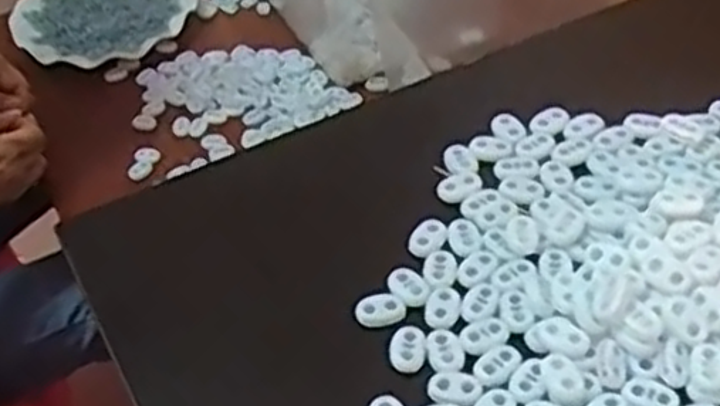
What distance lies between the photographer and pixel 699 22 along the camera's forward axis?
0.670 meters

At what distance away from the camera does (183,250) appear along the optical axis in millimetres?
495

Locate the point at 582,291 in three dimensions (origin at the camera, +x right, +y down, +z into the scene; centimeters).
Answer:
(9.6, 3.9, 42.9)

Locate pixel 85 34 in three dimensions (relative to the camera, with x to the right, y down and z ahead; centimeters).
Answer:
(-28.4, -17.5, 100.3)

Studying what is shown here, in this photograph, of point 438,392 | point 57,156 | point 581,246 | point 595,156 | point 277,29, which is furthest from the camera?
point 277,29

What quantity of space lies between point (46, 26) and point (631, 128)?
69.3 cm

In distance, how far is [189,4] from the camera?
101.7 centimetres

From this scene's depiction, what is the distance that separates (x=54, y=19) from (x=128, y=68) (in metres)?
0.122

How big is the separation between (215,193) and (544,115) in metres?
0.182

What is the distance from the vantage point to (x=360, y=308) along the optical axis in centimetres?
44.4

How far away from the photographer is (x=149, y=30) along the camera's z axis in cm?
100.3

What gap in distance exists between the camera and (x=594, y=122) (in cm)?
52.9

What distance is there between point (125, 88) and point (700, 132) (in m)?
0.602

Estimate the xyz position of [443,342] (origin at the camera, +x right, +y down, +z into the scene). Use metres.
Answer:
(0.037, 0.061, 0.429)

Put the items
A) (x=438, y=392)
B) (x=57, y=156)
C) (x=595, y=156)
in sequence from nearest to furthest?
(x=438, y=392), (x=595, y=156), (x=57, y=156)

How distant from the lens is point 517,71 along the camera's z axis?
595mm

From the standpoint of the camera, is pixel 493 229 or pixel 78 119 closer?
pixel 493 229

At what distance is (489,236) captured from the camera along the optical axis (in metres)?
0.472

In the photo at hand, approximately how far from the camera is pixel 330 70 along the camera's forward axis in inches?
36.69

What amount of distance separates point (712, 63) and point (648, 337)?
1.113ft

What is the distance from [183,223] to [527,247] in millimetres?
174

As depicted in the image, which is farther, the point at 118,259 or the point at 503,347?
the point at 118,259

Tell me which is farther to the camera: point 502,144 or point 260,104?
point 260,104
